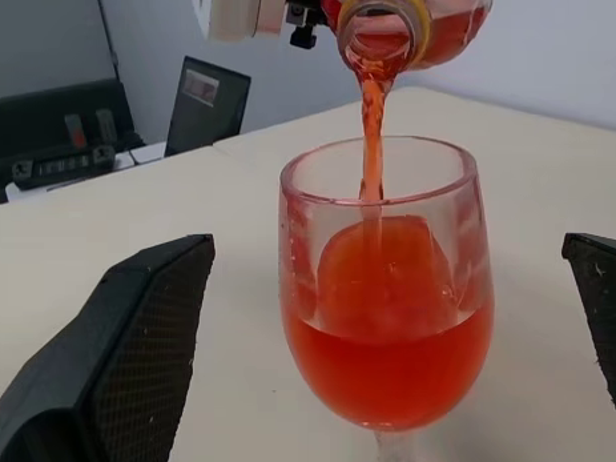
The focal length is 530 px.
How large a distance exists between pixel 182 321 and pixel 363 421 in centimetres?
9.8

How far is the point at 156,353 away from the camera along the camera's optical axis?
0.074 metres

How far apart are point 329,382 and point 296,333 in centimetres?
1.8

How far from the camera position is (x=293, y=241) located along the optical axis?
0.159m

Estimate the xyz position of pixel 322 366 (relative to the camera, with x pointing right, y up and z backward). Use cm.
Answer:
(0.5, -4.0, -15.9)

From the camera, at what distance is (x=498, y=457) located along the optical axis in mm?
255

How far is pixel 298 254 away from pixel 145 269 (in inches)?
3.23

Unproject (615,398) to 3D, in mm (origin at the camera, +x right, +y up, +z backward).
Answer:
(51, -28, -85)

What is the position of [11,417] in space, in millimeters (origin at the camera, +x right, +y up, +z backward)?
(-32, -20, -59)

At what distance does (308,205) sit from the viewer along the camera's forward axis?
0.494ft

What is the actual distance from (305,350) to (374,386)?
0.023m

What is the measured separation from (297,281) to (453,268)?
0.046 meters

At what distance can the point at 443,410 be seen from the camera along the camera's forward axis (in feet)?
0.535

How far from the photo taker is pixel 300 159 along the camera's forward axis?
0.568 ft

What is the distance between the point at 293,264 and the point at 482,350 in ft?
0.216

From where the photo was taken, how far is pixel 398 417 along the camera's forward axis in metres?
0.159

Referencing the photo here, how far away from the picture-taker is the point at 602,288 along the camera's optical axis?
0.088m

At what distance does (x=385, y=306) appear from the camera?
0.148 m
